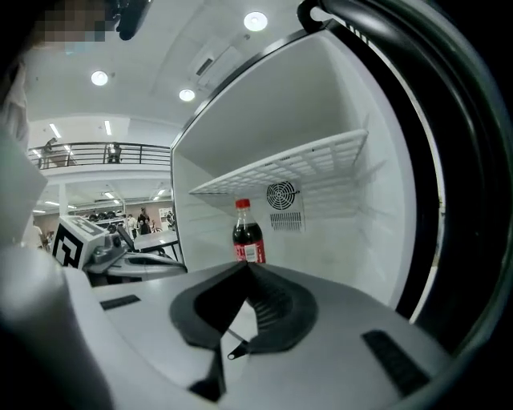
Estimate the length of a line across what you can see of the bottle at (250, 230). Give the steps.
Physical size ≈ 5.8 cm
Endpoints: (232, 233), (261, 229)
Apparent size = √((261 - 232)² + (233 - 229)²) = 29 px
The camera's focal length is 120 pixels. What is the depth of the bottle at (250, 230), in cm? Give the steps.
Depth = focal length × physical size / apparent size = 120 × 5.8 / 29 = 24.0 cm
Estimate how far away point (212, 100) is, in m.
0.161
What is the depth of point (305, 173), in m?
0.240
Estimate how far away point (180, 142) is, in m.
0.250
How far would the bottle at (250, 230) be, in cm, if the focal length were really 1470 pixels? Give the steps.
Depth = focal length × physical size / apparent size = 1470 × 5.8 / 29 = 294.0 cm
